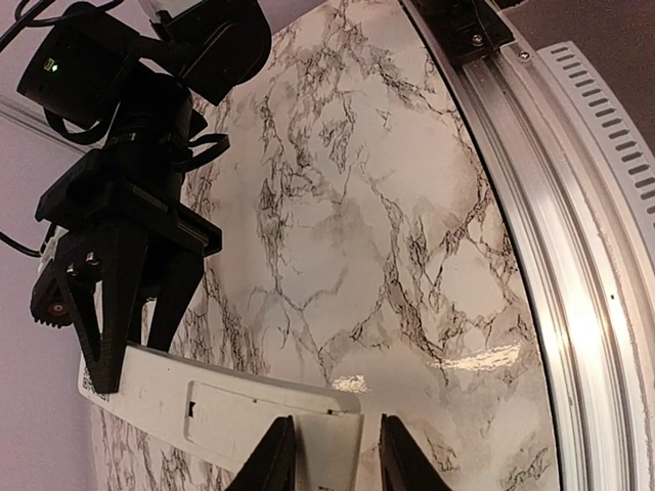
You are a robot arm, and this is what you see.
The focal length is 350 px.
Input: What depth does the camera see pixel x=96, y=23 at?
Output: 13.0 centimeters
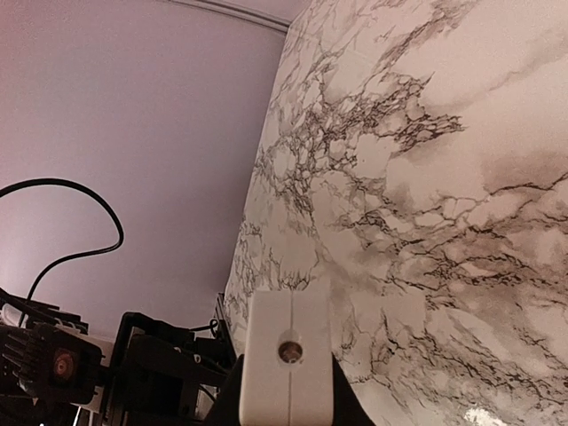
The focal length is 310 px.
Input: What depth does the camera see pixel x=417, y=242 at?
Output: 18.1 centimeters
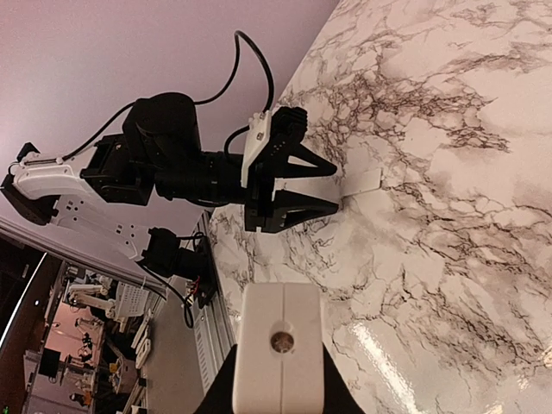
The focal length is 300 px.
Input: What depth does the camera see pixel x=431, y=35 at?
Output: 29.3 centimeters
